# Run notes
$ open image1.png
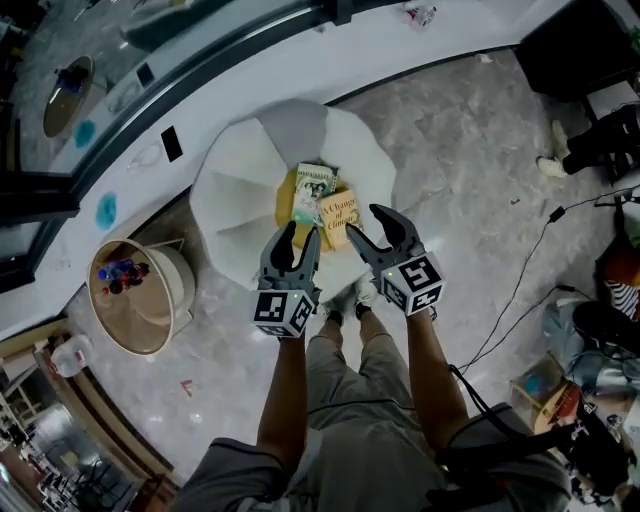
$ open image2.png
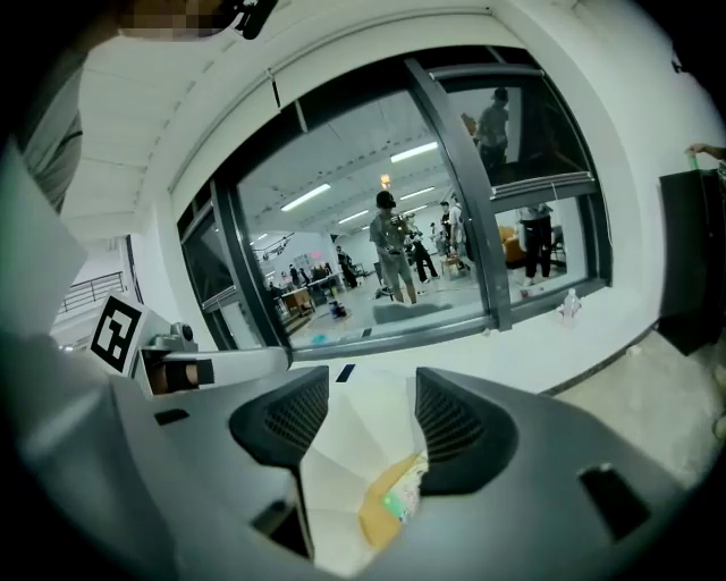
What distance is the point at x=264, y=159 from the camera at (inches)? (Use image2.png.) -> 40.8 inches
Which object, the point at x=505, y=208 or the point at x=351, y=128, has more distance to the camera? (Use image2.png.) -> the point at x=351, y=128
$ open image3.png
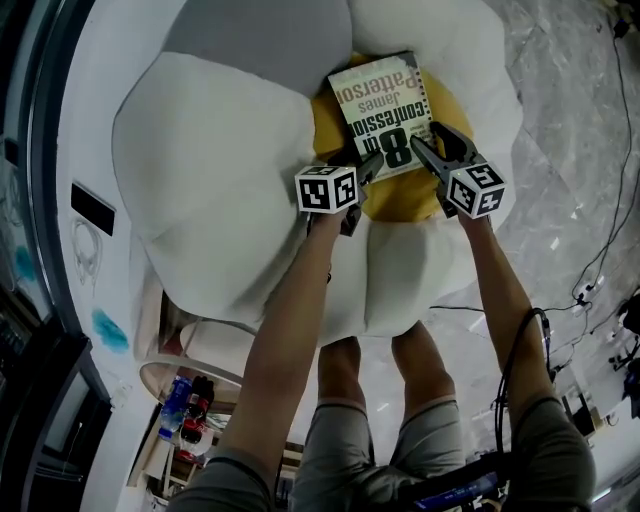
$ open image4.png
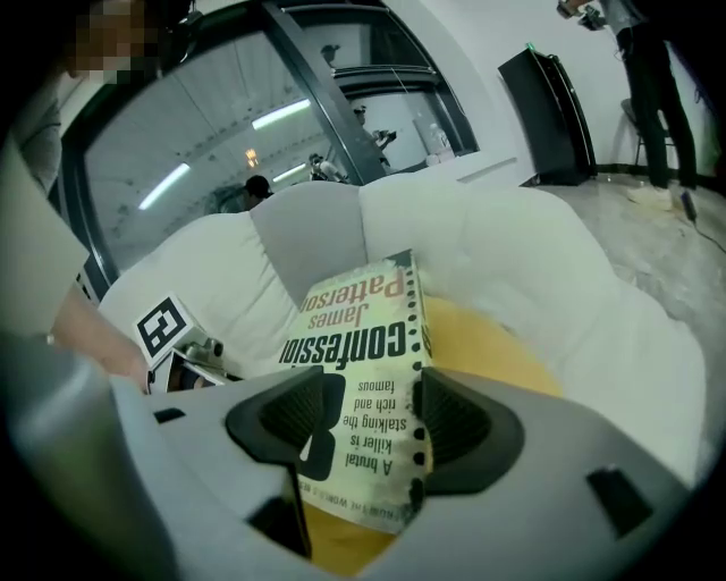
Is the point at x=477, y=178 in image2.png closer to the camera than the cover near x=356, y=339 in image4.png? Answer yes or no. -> no
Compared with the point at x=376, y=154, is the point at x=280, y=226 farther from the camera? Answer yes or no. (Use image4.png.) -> no
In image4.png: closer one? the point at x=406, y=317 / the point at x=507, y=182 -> the point at x=406, y=317
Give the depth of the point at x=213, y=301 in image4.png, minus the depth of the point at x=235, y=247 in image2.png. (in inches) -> -34.0 inches
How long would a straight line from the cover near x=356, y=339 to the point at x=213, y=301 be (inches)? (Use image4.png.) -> 10.3 inches
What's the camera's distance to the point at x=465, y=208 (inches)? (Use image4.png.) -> 7.9 inches
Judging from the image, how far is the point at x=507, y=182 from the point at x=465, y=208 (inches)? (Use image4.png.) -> 40.9 inches
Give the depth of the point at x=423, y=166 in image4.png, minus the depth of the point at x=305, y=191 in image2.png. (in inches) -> -89.2 inches
